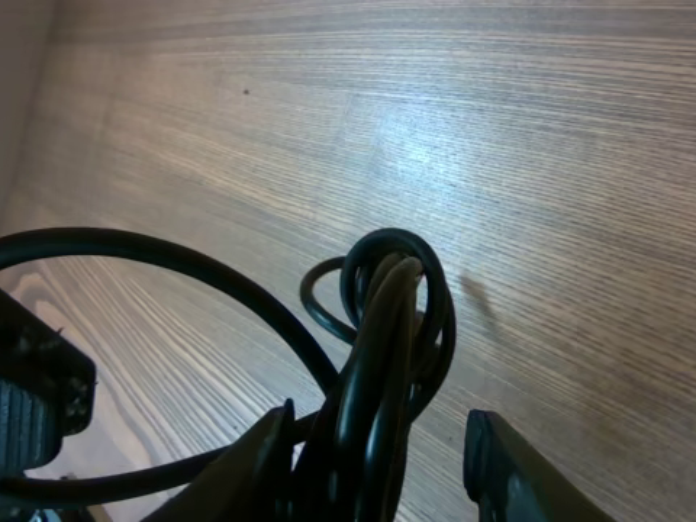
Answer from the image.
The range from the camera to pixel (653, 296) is 20.2 cm.
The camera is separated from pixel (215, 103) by 43.6 cm.
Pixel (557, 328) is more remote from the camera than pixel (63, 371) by 13.6 cm.
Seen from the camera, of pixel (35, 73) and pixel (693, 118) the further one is pixel (35, 73).
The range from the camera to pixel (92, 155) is 58.2 cm.
